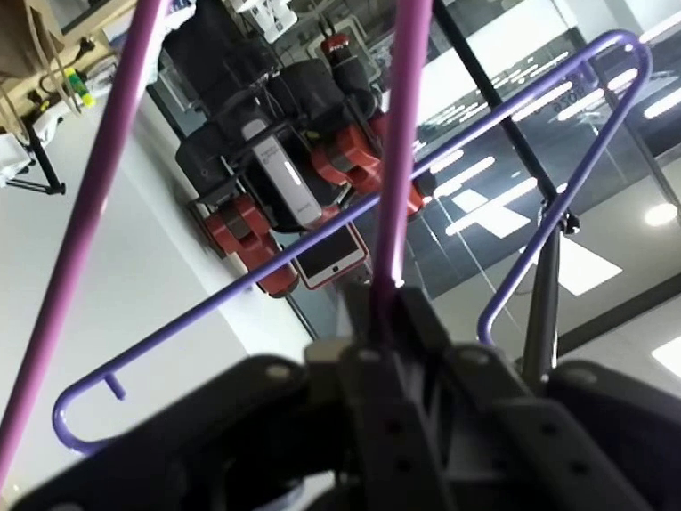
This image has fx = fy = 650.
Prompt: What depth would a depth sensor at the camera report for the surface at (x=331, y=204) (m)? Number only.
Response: 2.48

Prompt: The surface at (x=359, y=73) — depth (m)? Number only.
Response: 2.45

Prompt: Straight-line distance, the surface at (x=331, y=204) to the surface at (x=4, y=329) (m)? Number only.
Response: 1.29

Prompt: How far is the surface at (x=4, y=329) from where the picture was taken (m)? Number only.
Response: 2.26

